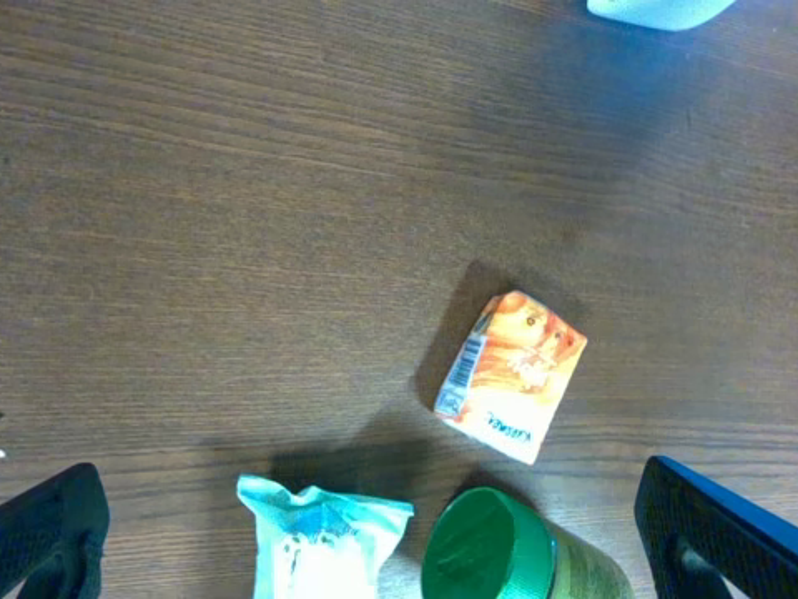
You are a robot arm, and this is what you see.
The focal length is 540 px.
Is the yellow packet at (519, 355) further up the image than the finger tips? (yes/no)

Yes

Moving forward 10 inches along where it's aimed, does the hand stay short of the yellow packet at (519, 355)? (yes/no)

No

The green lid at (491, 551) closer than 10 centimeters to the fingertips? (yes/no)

No

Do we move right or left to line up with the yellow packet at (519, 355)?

right

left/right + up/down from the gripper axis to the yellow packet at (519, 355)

Right by 2.9 inches / down by 2.9 inches

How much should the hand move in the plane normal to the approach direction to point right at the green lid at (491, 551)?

Right by 2.1 inches / down by 5.3 inches

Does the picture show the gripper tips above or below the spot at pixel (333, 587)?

Above

